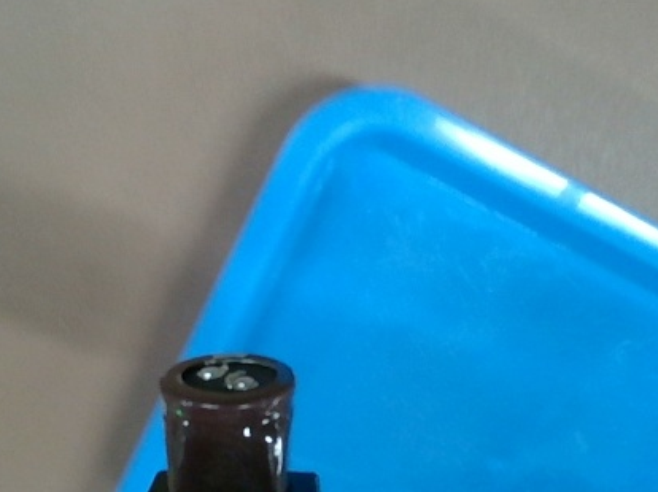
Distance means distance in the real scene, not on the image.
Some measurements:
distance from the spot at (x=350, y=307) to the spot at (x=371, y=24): 11.6 centimetres
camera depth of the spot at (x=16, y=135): 24.0 centimetres
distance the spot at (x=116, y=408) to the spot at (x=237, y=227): 10.4 centimetres
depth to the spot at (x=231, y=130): 25.1 centimetres
